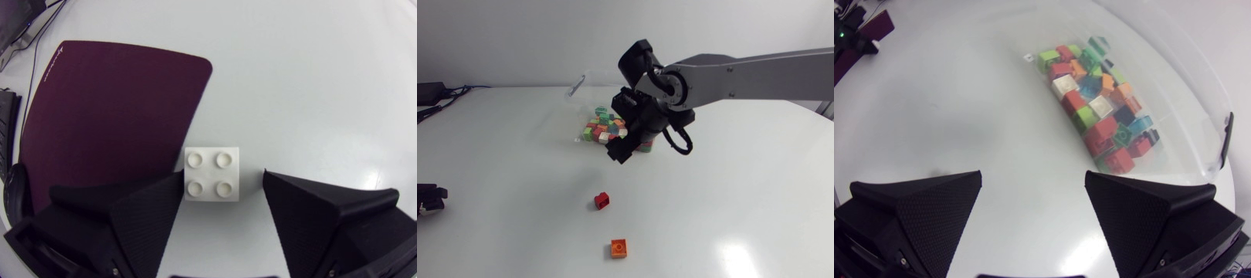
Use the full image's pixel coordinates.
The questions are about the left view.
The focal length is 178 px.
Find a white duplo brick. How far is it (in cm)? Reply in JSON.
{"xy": [211, 173], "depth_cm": 9.9}
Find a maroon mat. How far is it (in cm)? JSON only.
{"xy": [97, 118], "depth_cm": 12.7}
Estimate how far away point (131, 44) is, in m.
0.144
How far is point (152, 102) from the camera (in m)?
0.129
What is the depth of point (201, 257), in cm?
10.4
